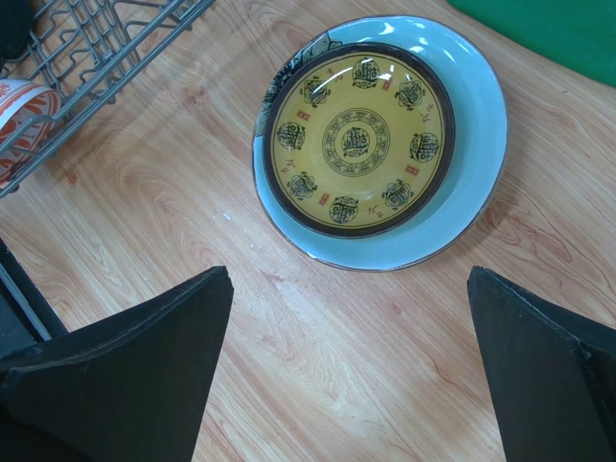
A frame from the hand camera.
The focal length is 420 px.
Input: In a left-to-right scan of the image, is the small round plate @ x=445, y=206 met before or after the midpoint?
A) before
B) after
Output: B) after
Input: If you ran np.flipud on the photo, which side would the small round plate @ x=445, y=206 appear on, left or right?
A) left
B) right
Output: B) right
